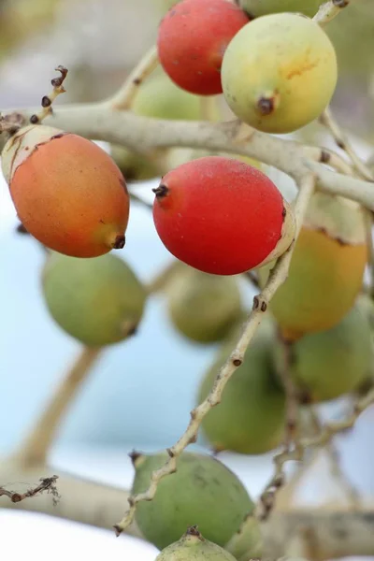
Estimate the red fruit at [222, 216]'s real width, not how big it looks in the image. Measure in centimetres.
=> 2.3 cm
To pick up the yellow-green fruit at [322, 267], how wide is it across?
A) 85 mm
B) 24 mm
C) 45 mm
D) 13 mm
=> B
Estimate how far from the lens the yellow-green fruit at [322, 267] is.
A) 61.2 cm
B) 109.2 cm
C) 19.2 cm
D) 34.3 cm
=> D
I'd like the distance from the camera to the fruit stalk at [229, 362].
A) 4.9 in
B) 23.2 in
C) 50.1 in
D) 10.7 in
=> D
